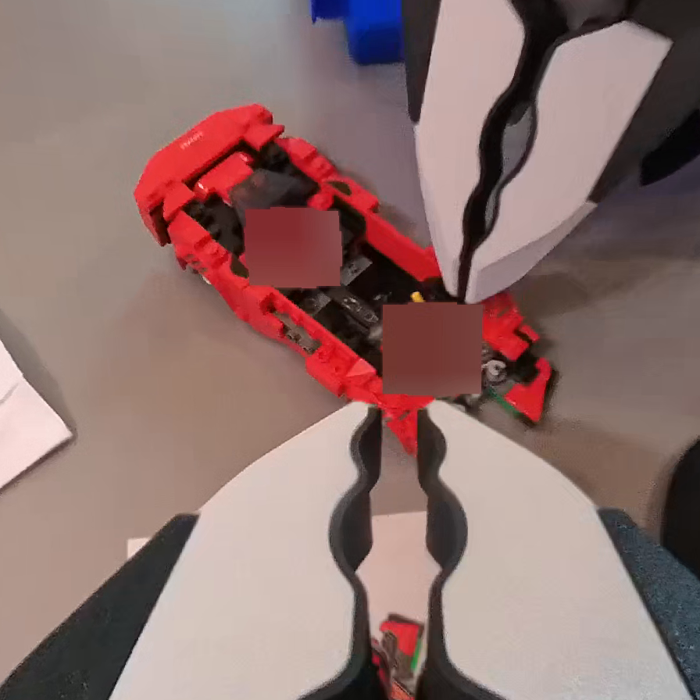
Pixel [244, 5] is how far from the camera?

Its depth is about 35.5 centimeters.

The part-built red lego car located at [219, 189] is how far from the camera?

Its depth is about 25.5 centimeters.

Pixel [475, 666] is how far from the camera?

Its depth is about 6.6 centimeters.

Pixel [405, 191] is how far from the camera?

Its depth is about 29.4 centimeters.

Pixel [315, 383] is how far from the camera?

Its depth is about 24.4 centimeters.

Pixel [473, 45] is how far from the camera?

Its depth is about 18.6 centimeters.

